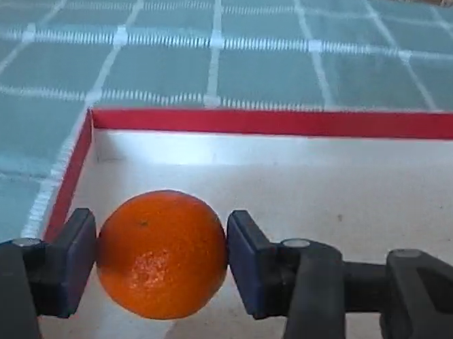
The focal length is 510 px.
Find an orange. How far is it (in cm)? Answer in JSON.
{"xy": [162, 255], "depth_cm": 12.8}
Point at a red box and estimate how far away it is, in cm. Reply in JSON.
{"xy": [313, 120], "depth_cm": 28.6}
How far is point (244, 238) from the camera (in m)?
0.121
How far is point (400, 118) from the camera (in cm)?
28.5
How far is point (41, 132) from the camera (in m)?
0.333
